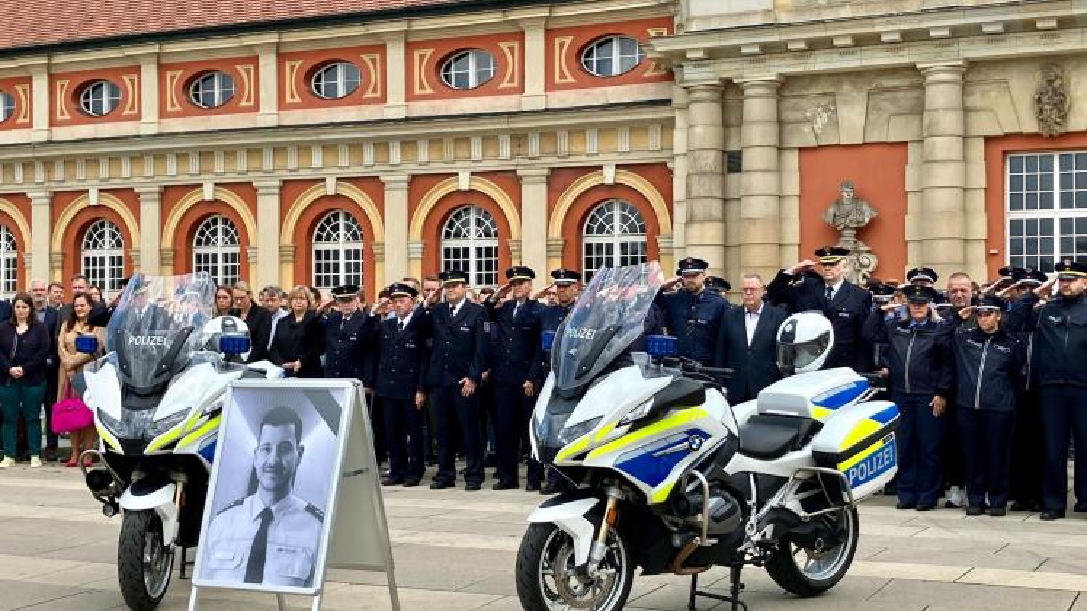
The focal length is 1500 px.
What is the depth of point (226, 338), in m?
9.42
